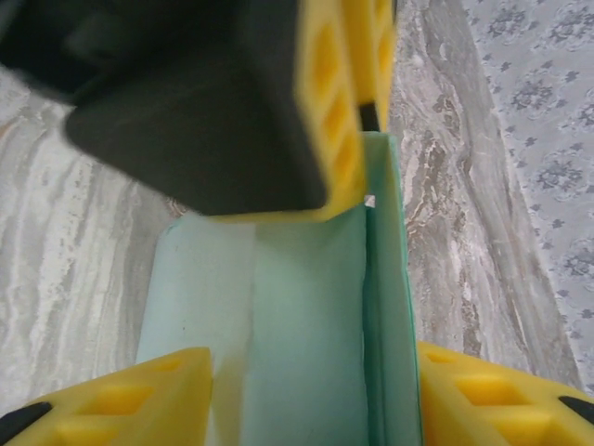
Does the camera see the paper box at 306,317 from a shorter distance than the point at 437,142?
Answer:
yes
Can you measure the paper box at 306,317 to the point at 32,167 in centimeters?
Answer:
14.2 centimeters
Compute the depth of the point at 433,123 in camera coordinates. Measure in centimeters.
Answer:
37.5 centimeters
